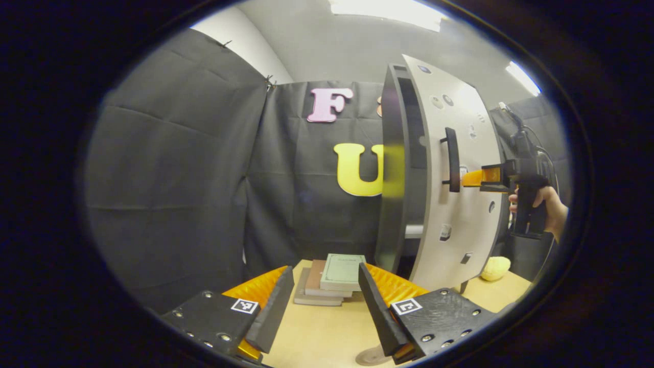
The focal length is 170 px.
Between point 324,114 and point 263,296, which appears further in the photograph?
point 324,114

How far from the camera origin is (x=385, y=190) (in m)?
0.633

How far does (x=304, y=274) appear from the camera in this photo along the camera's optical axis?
24.87 inches

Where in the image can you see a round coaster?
[369, 355]

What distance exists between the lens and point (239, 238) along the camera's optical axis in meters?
0.828

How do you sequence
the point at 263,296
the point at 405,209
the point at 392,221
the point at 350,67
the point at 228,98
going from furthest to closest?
the point at 350,67, the point at 228,98, the point at 392,221, the point at 405,209, the point at 263,296

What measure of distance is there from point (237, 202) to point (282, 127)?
0.608 meters

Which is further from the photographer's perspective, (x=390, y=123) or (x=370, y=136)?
(x=370, y=136)

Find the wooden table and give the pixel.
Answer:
(316, 332)

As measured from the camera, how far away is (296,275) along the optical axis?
0.680m

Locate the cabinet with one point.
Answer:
[391,174]

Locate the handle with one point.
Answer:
(451, 159)

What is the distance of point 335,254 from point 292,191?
1.487 feet

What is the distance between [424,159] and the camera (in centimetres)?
66.5

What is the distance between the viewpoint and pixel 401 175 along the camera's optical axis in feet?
1.366

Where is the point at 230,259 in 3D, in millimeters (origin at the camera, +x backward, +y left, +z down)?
(-721, 540, 474)

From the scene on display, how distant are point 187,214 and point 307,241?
65.1 cm

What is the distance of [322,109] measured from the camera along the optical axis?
98.7 cm

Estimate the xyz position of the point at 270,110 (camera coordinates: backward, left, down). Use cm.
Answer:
(-100.5, 40.0, -60.8)

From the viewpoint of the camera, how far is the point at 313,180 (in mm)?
902

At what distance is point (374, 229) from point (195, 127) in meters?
1.068
